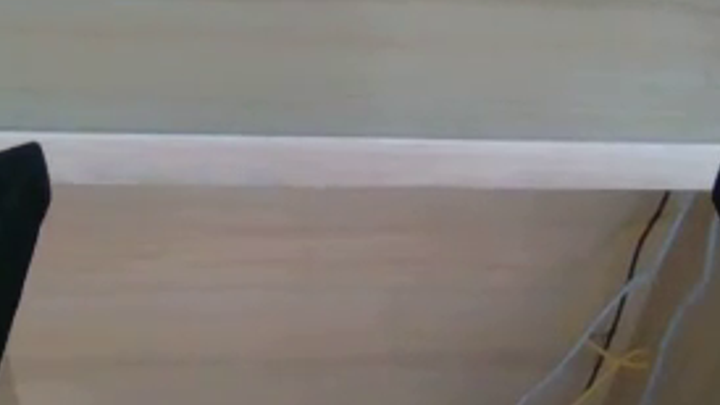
Determine whether the spot at (584, 145) or the spot at (392, 356) is closer to the camera. Use a full sentence.
From the camera's viewpoint, the closer of the spot at (584, 145) and the spot at (392, 356) is the spot at (584, 145).

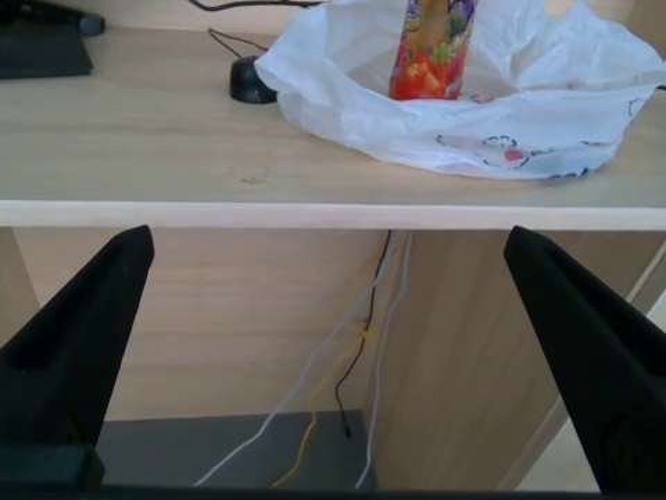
Determine whether the spot at (509, 63) or the spot at (588, 149) is closer to the camera. Use a full sentence.
From the camera's viewpoint, the closer of the spot at (509, 63) and the spot at (588, 149) is the spot at (588, 149).

